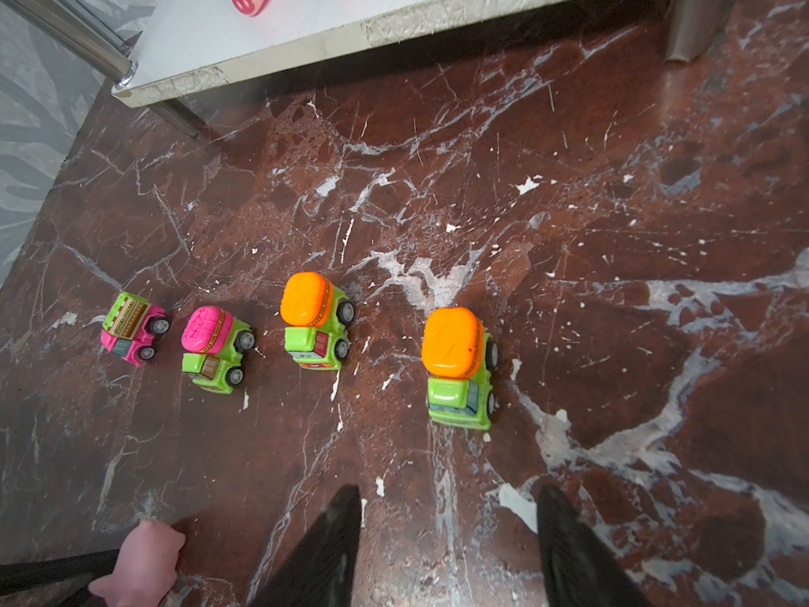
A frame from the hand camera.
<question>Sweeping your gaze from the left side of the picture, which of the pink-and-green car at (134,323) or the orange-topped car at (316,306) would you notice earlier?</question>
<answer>the pink-and-green car</answer>
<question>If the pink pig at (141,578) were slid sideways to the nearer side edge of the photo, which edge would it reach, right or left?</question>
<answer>left</answer>
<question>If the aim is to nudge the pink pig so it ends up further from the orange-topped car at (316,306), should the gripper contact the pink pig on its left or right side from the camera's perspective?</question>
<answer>right</answer>
